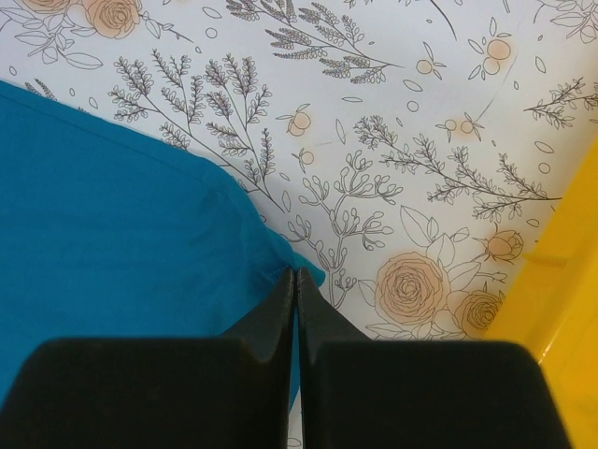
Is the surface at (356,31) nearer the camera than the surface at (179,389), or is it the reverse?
surface at (179,389)
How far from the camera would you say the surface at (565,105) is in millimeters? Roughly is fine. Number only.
199
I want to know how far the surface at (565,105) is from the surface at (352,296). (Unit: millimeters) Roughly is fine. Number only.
156
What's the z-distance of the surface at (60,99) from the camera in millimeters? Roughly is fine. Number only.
198
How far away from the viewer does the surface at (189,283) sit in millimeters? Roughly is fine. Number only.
194
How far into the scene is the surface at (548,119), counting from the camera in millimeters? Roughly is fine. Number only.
198
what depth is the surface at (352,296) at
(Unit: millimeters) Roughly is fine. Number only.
196
